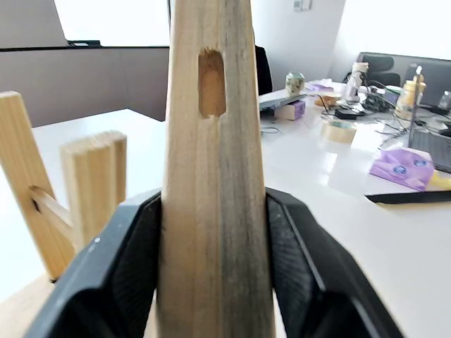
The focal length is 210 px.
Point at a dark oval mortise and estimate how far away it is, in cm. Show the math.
Pixel: (212, 83)
Opposite edges: (198, 83), (224, 83)
Apparent size = 224 − 198 = 26 px
Physical size ≈ 1.1 cm
Depth = focal length × physical size ÷ apparent size = 210 × 1.1 ÷ 26 = 8.9 cm
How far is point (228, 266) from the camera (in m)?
0.075
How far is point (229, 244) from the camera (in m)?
0.076
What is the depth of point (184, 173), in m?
0.084
